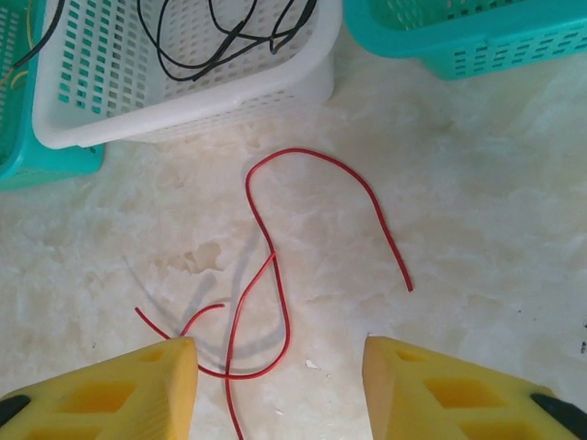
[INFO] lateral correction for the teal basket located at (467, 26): right by 8cm
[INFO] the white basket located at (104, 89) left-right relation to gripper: left
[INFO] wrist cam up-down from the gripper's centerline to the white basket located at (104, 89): up by 2cm
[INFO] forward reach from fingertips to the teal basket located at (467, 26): 12cm
